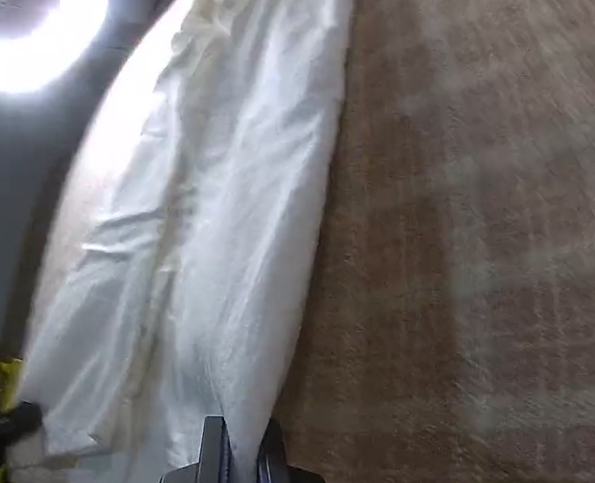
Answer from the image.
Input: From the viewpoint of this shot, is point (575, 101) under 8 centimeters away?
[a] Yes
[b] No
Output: b
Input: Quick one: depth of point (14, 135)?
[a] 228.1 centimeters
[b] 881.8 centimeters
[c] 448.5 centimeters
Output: a
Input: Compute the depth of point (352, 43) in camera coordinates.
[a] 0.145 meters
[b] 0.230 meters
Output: b
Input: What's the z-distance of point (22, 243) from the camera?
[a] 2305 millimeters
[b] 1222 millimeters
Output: a
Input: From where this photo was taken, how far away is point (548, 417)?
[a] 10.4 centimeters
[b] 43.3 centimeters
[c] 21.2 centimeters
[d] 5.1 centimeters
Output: a
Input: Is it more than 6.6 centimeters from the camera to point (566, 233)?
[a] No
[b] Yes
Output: b
